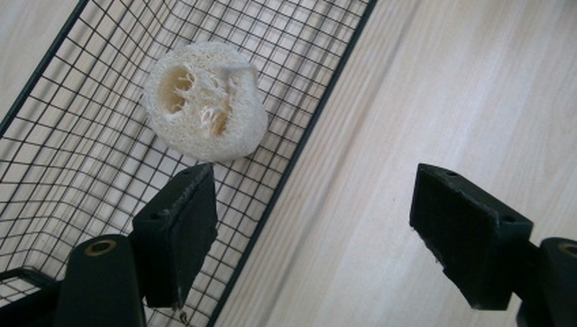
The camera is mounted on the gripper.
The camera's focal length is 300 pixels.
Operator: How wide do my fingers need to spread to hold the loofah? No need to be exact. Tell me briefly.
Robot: About 6 cm, judging by the image.
